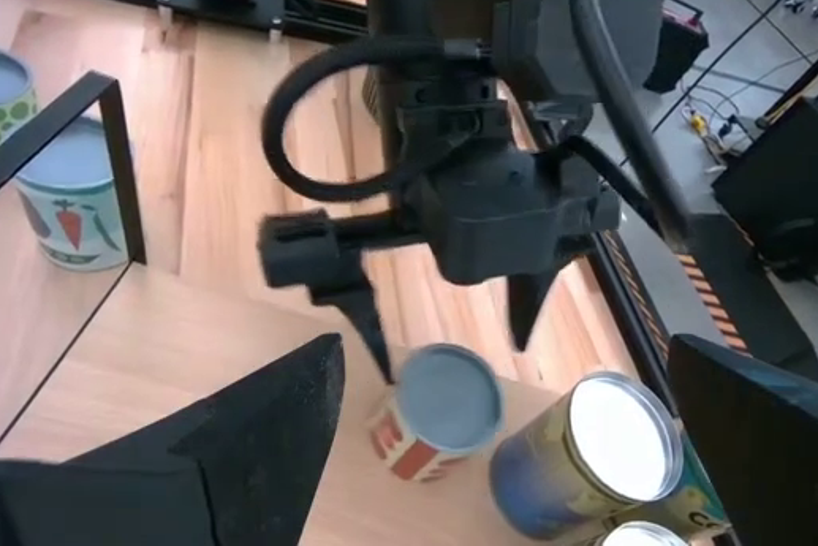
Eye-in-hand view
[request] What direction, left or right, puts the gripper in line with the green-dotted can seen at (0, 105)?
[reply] left
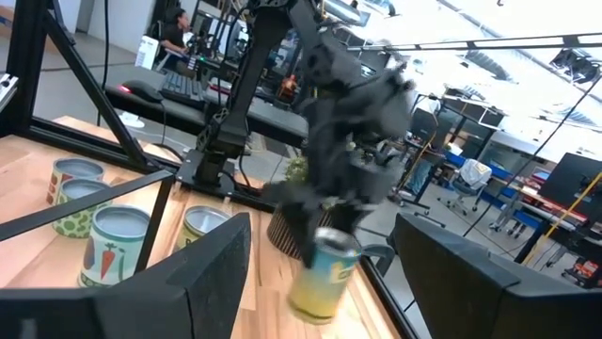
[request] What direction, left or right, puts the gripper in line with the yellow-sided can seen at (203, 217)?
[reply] left
